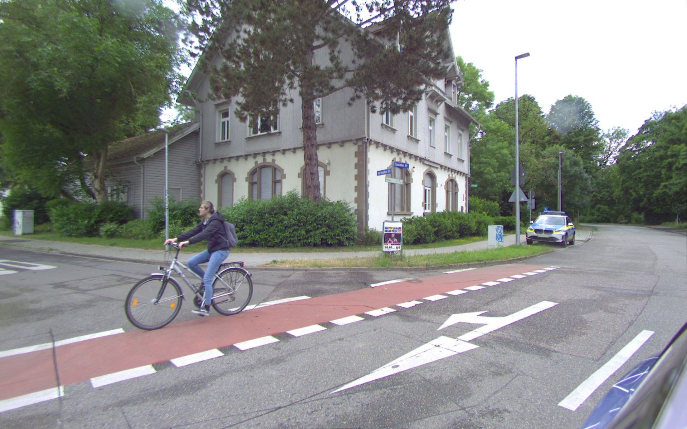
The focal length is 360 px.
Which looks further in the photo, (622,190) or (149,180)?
(622,190)

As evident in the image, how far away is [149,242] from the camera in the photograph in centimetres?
1564

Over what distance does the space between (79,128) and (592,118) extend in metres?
65.3

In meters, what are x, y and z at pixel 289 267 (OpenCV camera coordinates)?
(-1.37, 1.53, 9.85)

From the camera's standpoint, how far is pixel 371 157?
16.8 m

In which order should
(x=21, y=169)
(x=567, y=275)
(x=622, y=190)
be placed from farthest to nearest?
(x=622, y=190), (x=21, y=169), (x=567, y=275)

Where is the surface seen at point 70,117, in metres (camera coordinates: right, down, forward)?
(-13.99, -4.66, 18.50)

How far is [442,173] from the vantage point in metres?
24.7

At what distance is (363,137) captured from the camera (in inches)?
635

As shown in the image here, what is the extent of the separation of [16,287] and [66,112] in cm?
1441

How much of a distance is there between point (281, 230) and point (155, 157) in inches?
500

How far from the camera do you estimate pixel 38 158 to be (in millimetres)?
19548

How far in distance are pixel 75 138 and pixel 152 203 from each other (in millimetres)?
7073

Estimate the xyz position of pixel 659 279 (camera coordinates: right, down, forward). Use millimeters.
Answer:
(7288, 1522, 8078)

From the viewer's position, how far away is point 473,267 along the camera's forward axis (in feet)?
33.7

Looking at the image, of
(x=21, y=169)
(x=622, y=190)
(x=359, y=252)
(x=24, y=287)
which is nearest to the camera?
(x=24, y=287)

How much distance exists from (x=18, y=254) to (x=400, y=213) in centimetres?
1687

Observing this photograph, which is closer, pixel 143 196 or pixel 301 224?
pixel 301 224

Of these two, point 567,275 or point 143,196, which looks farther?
point 143,196

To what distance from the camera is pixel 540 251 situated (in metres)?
14.8

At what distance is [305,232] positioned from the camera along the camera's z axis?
13626 millimetres

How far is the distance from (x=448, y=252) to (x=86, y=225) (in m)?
18.4

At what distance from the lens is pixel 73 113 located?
59.7 ft
